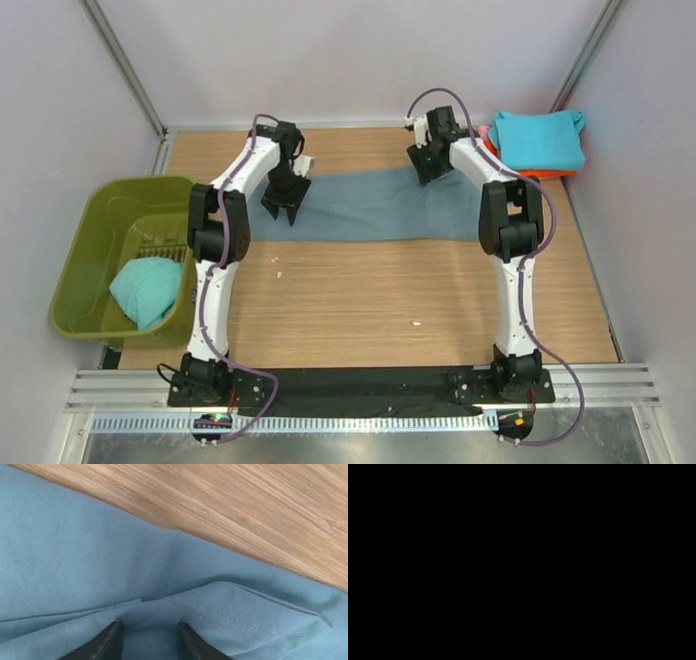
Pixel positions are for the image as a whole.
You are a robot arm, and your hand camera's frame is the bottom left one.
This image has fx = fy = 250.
The forward distance from the fingertips along the gripper's axis to the shirt @ (62, 551) is 1.2 inches.
The side of the gripper that the stitched hem @ (249, 617) is on is the right.
The z-distance from the camera to the stitched hem @ (249, 617) is 6.3 inches.
The lateral shift required before the jaws line up with the shirt @ (62, 551) is 1.9 inches to the left.
